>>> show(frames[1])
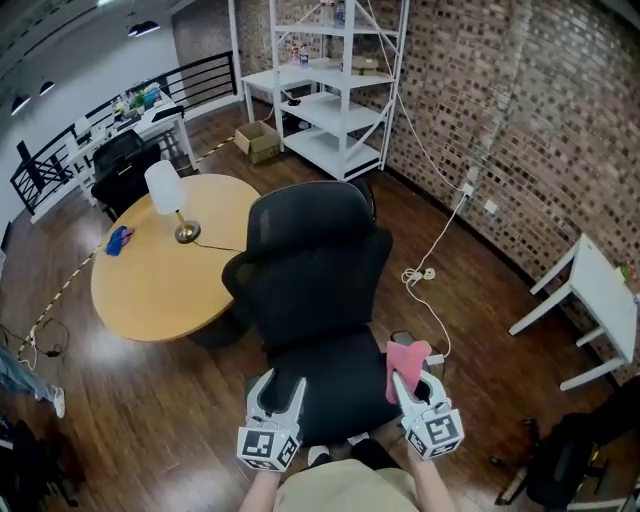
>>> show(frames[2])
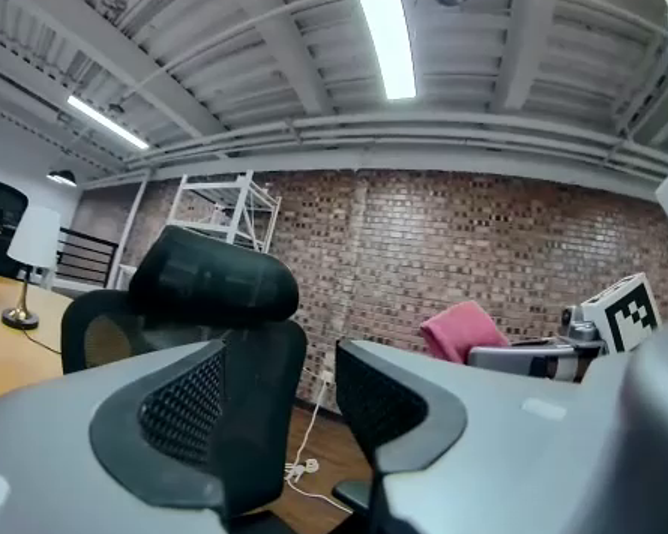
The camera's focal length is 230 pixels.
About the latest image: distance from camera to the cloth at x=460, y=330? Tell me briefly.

0.23 m or so.

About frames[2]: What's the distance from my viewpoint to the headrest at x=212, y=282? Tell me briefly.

0.38 m or so.

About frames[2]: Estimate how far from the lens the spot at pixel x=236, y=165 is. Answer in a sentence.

It's 2.63 m away.

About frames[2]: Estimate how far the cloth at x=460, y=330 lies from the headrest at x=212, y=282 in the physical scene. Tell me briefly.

roughly 0.39 m

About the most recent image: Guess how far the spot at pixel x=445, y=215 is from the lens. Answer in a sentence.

I'd say 1.93 m.

